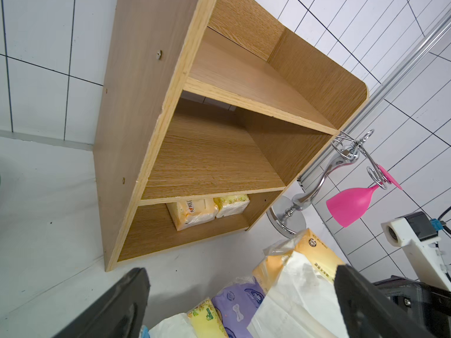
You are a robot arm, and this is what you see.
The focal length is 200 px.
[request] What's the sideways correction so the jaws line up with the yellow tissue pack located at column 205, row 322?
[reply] Left 4.4 cm.
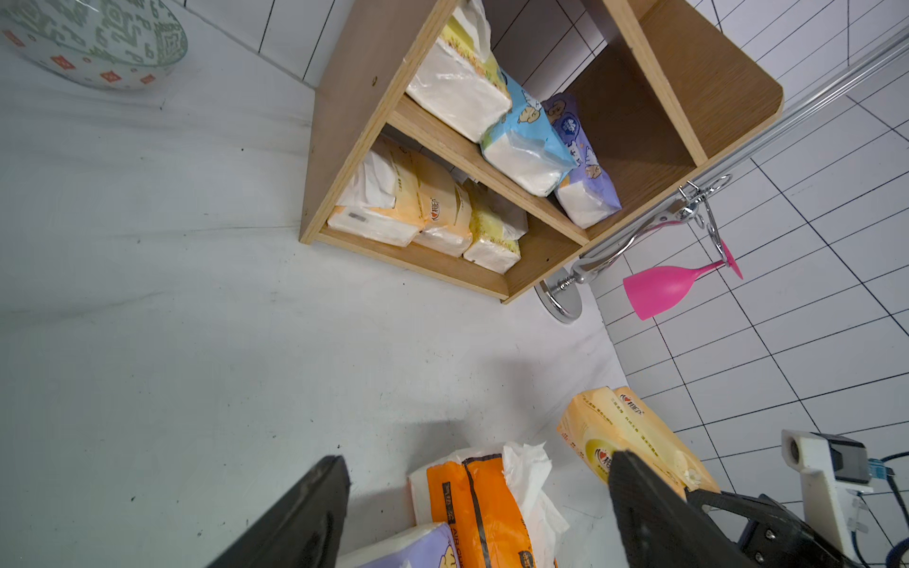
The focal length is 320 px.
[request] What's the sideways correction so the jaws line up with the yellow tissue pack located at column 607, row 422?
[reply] Right 14.2 cm.
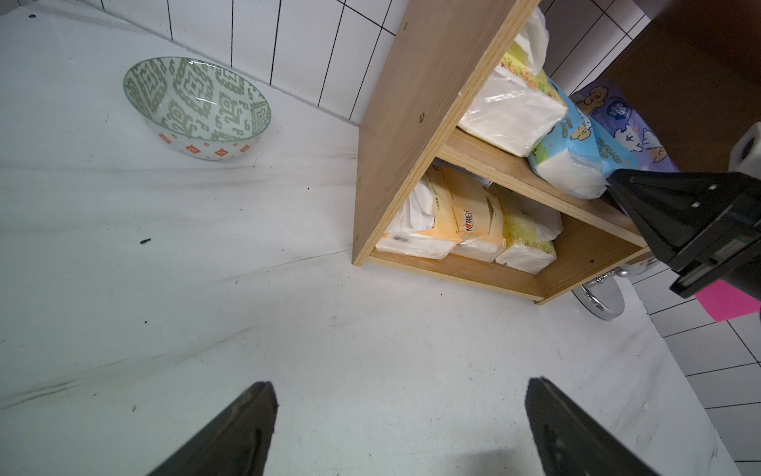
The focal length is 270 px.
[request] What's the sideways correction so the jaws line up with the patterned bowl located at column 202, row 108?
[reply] Left 21.7 cm.
